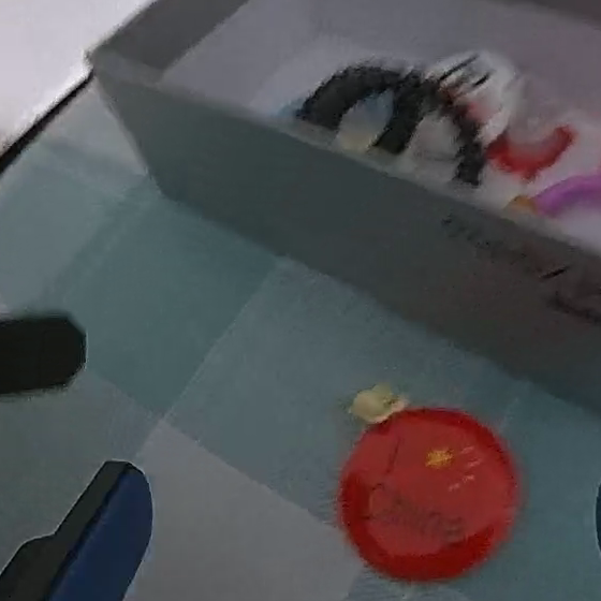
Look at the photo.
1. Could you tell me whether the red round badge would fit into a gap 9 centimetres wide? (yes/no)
Yes.
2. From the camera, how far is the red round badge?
14.0 centimetres.
